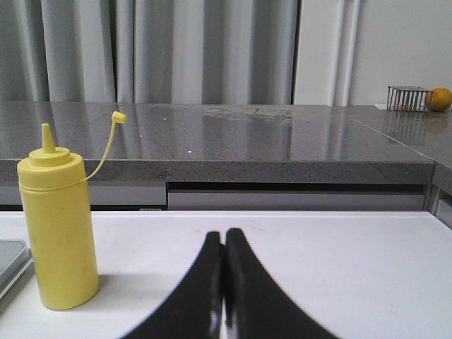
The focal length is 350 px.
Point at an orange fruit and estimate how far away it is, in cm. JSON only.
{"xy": [438, 100], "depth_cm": 104.1}
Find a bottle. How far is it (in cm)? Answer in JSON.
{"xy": [52, 174], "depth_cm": 31.9}
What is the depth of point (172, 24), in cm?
115.2
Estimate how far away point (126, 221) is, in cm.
57.4
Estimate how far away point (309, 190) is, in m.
0.627
